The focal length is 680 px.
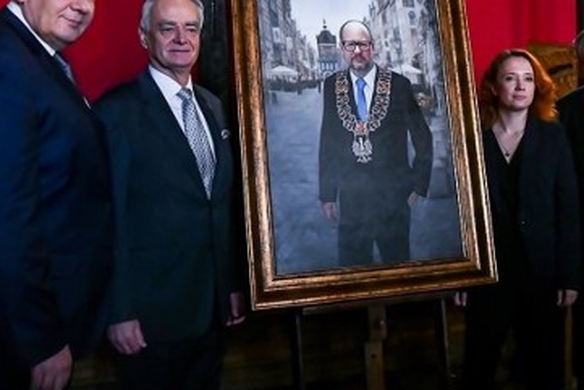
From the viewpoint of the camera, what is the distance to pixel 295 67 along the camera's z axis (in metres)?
2.12

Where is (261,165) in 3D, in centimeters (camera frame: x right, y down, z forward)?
(-9, -9, 205)

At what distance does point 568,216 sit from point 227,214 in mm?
1168

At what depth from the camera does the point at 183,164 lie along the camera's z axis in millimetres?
1995

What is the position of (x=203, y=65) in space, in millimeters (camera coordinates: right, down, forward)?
(-417, -610, 3211)

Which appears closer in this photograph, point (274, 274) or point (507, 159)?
point (274, 274)

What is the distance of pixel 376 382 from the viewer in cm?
222

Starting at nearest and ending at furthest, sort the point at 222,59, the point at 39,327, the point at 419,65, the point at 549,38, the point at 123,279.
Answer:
the point at 39,327, the point at 123,279, the point at 419,65, the point at 222,59, the point at 549,38

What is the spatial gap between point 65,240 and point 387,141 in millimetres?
1072

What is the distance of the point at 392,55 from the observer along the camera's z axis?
2.24 metres

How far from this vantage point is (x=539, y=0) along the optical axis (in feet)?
15.4

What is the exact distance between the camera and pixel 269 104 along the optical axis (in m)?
2.08

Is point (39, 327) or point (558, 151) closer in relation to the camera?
point (39, 327)

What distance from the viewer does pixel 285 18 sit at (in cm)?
213

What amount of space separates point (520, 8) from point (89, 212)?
3861 millimetres

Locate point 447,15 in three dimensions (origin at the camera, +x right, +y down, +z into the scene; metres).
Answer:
(0.54, -0.62, 2.33)

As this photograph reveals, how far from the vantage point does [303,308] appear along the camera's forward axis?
2080 mm

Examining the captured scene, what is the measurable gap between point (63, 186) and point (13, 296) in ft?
0.88

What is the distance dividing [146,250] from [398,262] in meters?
0.79

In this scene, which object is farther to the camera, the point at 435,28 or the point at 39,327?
the point at 435,28

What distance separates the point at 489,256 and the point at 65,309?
1.36m

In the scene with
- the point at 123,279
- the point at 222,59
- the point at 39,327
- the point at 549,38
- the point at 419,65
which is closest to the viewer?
the point at 39,327

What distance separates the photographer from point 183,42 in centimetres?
201
